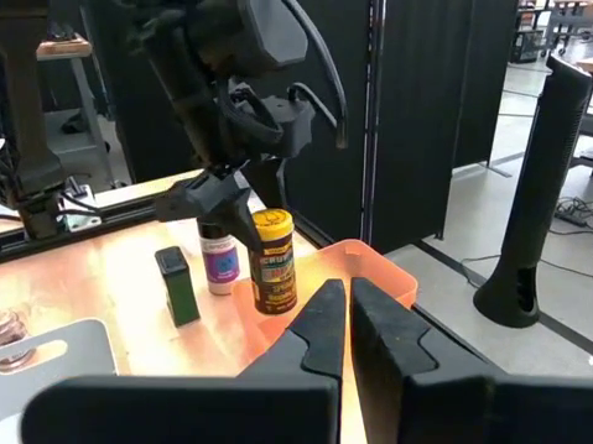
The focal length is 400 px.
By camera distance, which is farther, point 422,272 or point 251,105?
point 422,272

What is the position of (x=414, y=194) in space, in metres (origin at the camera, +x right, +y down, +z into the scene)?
(0.575, -0.133, 1.943)

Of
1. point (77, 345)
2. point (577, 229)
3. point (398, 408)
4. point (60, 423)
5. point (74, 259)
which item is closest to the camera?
point (60, 423)

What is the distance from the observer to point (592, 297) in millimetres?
1704

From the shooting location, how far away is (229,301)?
0.534 m

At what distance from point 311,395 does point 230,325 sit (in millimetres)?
481

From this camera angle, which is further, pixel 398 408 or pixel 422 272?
pixel 422 272

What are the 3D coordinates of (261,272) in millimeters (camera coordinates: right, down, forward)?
(-35, 51, 408)

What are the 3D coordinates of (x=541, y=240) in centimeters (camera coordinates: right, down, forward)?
(90.4, 6.8, 144.4)

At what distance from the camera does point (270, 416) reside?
0.036 m

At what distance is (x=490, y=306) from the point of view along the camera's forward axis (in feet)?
5.331

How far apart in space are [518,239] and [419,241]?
0.712 meters

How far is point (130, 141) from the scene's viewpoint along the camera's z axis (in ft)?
5.120

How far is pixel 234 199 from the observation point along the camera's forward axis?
340 mm

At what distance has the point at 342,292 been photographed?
0.315ft

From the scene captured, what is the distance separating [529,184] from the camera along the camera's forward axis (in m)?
1.366

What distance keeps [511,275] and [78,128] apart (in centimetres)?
298.3

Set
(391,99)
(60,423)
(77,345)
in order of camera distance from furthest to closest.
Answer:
1. (391,99)
2. (77,345)
3. (60,423)

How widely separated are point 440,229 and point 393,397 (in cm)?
222.0

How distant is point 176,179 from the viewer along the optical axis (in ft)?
2.907

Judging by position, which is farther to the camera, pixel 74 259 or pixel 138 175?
pixel 138 175

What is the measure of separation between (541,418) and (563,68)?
149.2 centimetres

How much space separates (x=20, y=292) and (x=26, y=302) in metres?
0.030
